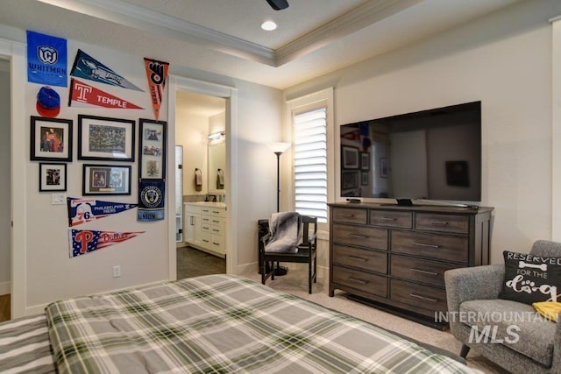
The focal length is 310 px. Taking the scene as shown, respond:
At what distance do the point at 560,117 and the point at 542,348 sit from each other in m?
1.72

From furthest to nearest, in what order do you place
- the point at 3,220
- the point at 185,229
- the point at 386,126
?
the point at 185,229, the point at 3,220, the point at 386,126

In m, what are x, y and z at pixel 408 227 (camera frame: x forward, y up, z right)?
(2.86, -0.37, 1.18)

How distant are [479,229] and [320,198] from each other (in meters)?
2.08

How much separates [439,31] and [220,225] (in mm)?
4110

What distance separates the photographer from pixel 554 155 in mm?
2385

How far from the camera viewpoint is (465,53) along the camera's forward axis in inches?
114

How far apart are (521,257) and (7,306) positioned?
4.90 m

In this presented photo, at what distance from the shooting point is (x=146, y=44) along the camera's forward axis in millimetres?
3256

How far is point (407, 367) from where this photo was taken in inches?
40.8

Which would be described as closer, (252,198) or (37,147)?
(37,147)

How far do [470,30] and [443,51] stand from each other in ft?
0.88

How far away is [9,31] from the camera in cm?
286

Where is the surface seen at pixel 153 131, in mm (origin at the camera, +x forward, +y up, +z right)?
(3668, 657, -1506)

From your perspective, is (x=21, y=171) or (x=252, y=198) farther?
(x=252, y=198)

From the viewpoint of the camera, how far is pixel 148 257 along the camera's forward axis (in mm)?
3633

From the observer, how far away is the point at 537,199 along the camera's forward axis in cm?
249

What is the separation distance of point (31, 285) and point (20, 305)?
182mm

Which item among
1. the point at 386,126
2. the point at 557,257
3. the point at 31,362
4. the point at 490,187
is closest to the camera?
the point at 31,362

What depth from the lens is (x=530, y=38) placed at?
8.27 feet

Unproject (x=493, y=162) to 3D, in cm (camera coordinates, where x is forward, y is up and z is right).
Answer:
(273, 22, 189)

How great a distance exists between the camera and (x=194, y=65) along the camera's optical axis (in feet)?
12.7
